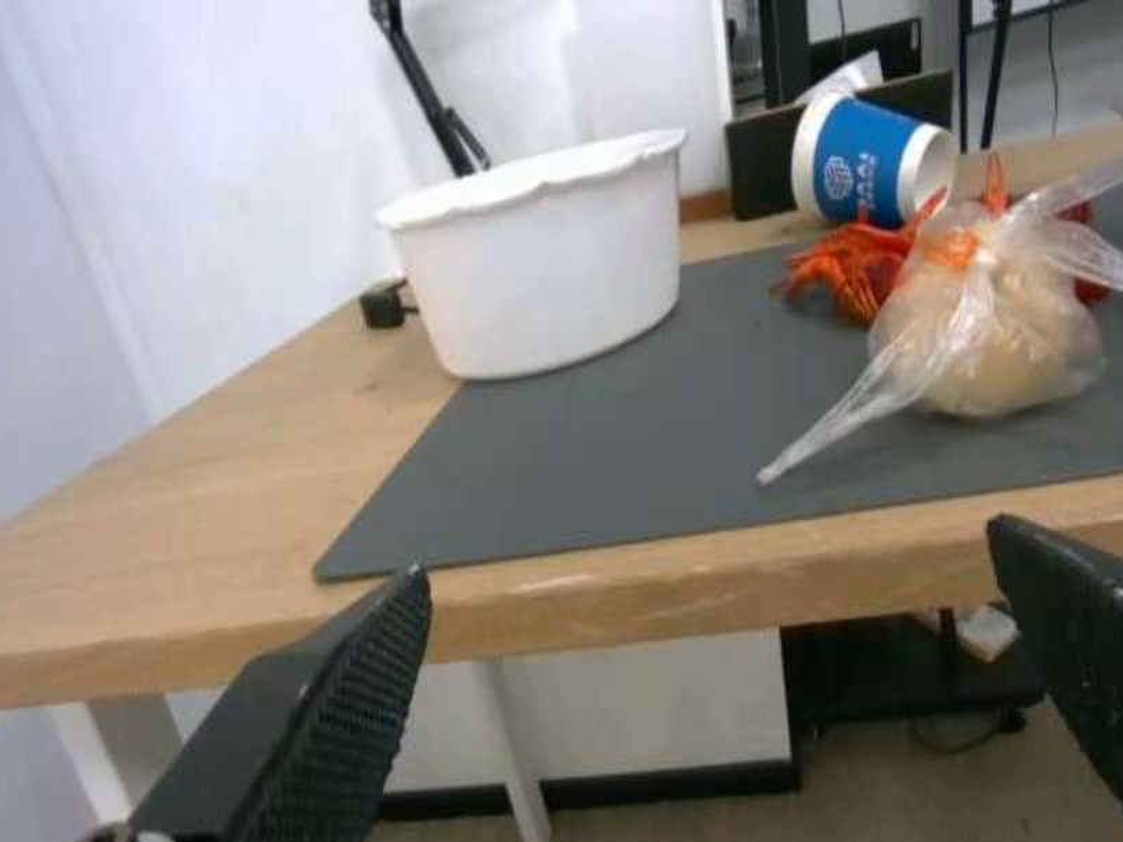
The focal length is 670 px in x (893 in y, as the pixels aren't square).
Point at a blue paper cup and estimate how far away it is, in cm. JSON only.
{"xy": [870, 158], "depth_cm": 53.8}
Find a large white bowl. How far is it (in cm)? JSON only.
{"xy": [545, 255], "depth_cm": 41.2}
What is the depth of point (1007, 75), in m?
2.44
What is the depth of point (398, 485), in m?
0.36
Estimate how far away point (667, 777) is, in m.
1.16
